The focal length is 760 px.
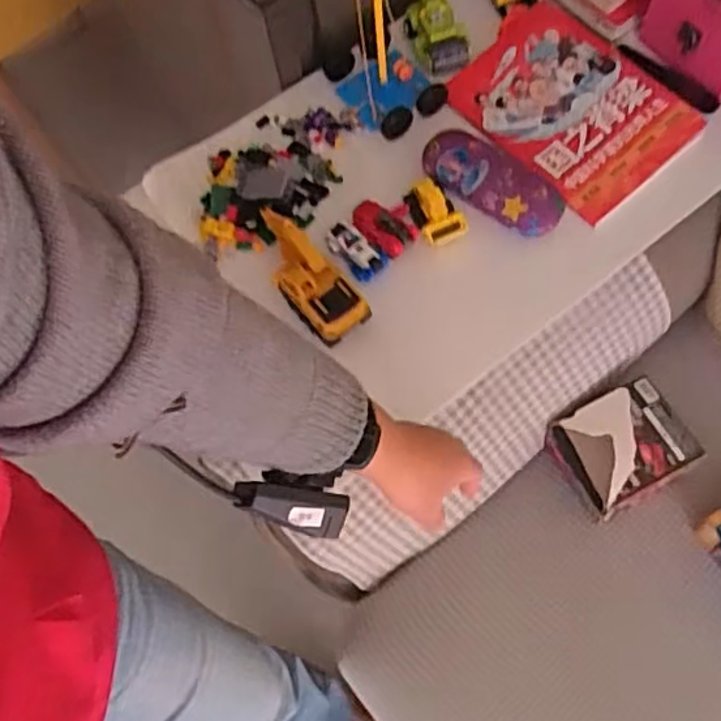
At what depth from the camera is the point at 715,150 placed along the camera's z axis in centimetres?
73.8

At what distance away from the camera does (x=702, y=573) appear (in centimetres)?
89.4

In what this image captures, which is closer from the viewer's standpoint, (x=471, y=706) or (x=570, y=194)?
(x=570, y=194)

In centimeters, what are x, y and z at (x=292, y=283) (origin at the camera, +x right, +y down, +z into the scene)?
(-6.1, -7.3, 68.2)

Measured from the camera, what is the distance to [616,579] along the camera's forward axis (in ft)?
2.982

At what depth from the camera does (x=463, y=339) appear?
752 millimetres

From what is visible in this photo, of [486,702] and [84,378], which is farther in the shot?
[486,702]

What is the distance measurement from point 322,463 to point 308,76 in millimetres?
544

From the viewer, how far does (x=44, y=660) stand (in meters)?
0.396

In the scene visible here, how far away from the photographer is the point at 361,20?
0.775 meters

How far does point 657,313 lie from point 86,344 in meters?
0.710

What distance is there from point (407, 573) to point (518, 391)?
261 mm

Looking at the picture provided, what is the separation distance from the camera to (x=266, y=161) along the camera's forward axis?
0.799 m

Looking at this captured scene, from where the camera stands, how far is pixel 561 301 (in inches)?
28.47

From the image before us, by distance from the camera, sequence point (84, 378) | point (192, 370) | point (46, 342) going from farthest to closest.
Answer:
point (192, 370)
point (84, 378)
point (46, 342)

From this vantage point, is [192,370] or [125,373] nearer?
[125,373]

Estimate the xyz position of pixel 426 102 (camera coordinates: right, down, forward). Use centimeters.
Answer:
(7.1, -27.8, 78.8)

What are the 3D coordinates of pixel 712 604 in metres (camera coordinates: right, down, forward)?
(0.410, 0.279, 0.884)

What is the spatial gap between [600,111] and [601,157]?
53 millimetres

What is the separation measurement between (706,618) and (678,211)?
1.565ft

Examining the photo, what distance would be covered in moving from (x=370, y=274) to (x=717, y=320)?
45.7cm

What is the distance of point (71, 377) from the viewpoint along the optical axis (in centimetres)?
29.1

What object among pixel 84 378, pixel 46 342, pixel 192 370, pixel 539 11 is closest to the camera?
pixel 46 342
